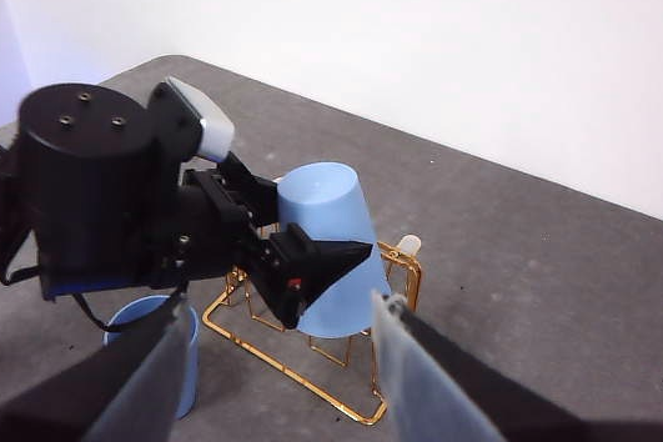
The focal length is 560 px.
Input: Relative to the gripper's current aim, how far over and up or down is the blue cup at (129, 311) (cm)? Number only. Positive means right and up.
Output: [-15.0, -21.4]
Input: gripper pushed 51 centimetres where it points... still short of the blue cup at (129, 311)? Yes or no?
Output: no
